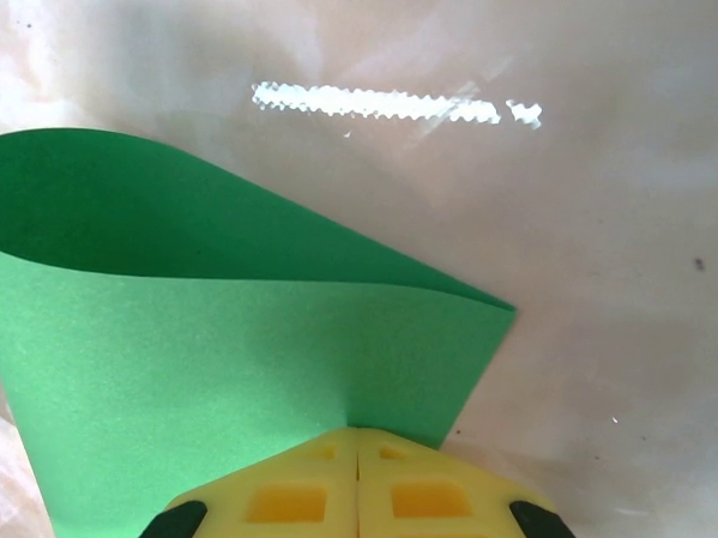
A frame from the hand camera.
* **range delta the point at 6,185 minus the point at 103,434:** -3 cm
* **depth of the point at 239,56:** 7 cm
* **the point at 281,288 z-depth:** 8 cm
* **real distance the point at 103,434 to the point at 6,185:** 6 cm
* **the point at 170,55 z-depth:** 7 cm
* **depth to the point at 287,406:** 9 cm
